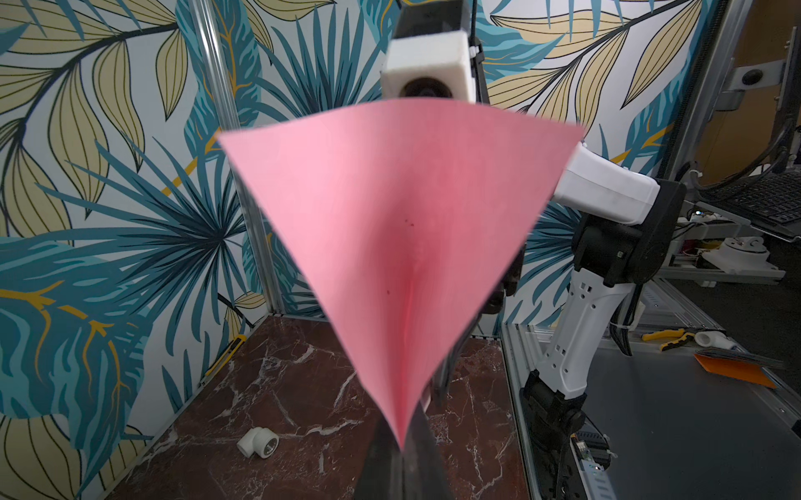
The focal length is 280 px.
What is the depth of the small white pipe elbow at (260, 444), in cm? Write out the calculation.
Real size ≈ 6.2 cm
Edge pixels: (247, 432), (271, 455)
Size in the image = √((271 - 247)² + (455 - 432)²) = 33 px
Depth = focal length · real size / size in the image = 280 · 6.2 / 33 = 52.6 cm
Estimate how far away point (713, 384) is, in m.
0.632
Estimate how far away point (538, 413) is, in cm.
49.0
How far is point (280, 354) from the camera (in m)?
0.755
